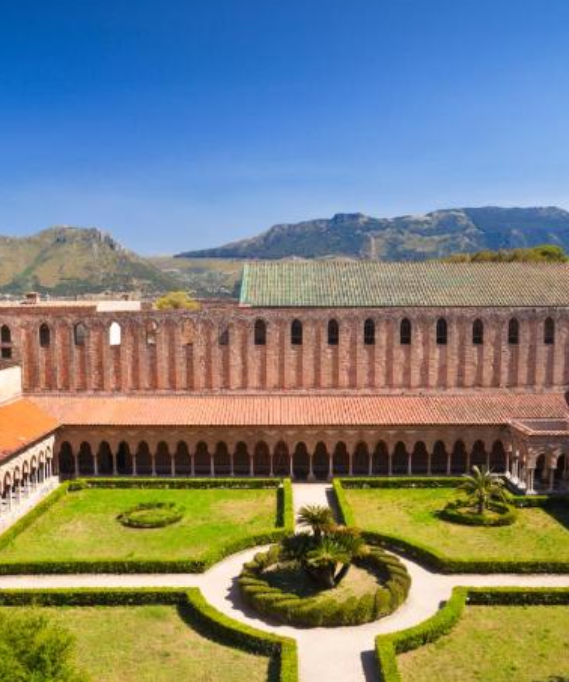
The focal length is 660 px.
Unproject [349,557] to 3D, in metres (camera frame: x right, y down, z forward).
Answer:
(2.19, 7.26, 21.92)

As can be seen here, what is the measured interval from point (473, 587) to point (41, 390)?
97.0 ft

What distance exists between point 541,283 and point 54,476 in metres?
32.8

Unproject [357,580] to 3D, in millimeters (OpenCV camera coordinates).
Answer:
(2598, 8529, 23294)

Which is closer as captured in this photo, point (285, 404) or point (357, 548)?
point (357, 548)

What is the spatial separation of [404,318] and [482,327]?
494cm

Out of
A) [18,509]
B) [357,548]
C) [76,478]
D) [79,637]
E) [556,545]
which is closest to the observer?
[79,637]

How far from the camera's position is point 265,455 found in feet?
131

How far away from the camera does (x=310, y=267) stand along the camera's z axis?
149 ft

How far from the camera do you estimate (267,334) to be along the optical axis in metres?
41.3

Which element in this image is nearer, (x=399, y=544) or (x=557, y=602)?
(x=557, y=602)

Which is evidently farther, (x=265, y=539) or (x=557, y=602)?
(x=265, y=539)

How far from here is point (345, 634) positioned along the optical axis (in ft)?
64.1

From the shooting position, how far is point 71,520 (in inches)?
1209

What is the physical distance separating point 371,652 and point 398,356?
2488 cm

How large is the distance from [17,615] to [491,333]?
3300cm

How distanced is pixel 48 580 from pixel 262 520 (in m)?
10.1

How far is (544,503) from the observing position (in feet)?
106

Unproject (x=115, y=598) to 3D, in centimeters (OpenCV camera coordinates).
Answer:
(-559, 850, 2142)

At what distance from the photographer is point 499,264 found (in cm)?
4570

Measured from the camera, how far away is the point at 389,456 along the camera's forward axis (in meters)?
37.9

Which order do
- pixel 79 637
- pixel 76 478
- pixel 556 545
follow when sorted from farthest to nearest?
pixel 76 478 → pixel 556 545 → pixel 79 637

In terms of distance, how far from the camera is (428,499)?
111 ft
